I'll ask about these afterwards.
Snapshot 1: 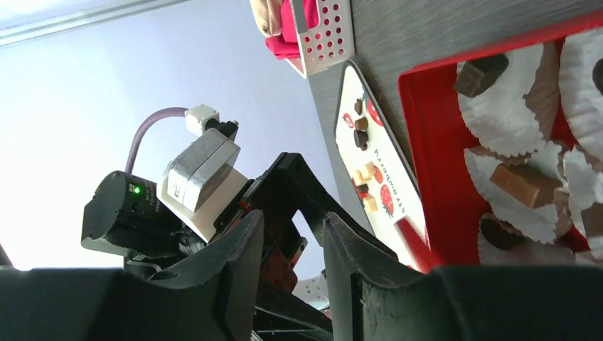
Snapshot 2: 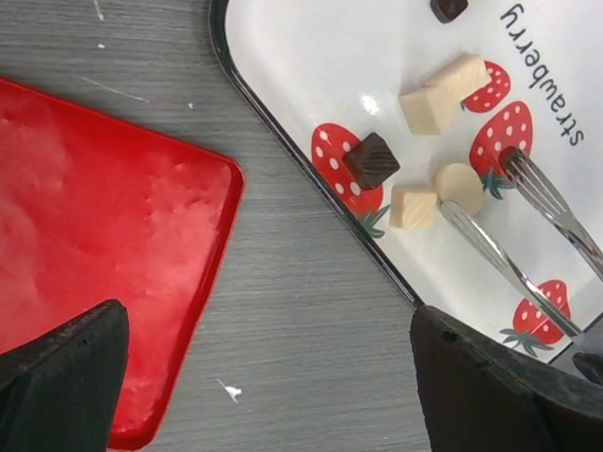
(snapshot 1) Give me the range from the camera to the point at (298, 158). 25.0 centimetres.
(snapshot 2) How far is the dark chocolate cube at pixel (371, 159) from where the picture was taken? 32.1 centimetres.
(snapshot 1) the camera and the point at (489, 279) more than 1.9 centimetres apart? Yes.
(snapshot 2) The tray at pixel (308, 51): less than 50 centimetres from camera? Yes.
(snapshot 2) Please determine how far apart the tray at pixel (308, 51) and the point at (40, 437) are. 26.4 centimetres.
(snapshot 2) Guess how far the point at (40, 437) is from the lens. 9.0 centimetres.
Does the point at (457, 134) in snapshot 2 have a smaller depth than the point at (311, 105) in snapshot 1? Yes.
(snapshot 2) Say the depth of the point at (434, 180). 35.2 centimetres.
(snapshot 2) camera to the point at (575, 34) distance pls 35.6 centimetres.
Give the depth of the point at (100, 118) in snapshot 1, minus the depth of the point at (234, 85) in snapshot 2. 52.1 centimetres.
